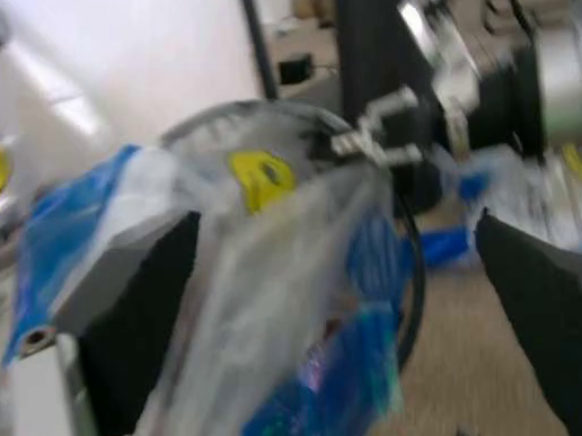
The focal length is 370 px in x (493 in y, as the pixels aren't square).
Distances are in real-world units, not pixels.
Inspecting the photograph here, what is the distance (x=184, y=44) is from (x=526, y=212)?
60.4 centimetres

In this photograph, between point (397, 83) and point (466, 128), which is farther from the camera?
point (397, 83)

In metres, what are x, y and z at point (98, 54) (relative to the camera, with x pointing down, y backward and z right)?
(-0.157, -0.483, -0.245)

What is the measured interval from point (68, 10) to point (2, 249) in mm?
222

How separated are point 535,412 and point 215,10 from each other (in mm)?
652

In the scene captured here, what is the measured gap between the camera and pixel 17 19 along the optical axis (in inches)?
16.23

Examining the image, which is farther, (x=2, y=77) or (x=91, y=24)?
(x=91, y=24)

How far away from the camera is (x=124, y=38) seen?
1.674 ft

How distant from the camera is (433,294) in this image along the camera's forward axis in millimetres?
614

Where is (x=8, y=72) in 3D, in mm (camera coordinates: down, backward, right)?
(-98, -342, -254)

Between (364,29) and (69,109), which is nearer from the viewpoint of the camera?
(69,109)

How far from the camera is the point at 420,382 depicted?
0.504 m

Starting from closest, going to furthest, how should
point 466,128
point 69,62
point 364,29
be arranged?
point 466,128 → point 69,62 → point 364,29

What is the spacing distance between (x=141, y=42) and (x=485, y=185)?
0.599 metres

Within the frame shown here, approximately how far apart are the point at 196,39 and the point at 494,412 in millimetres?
597

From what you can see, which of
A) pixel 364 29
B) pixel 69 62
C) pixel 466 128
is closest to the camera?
pixel 466 128

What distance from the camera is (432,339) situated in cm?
55.1

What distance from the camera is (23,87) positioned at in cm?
34.7

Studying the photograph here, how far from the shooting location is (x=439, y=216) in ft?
2.456

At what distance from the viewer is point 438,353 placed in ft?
1.740

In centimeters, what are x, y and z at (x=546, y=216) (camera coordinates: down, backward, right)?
(-0.1, -59.0, 42.6)

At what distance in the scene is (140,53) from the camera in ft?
1.738

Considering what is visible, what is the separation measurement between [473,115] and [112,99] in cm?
44.4
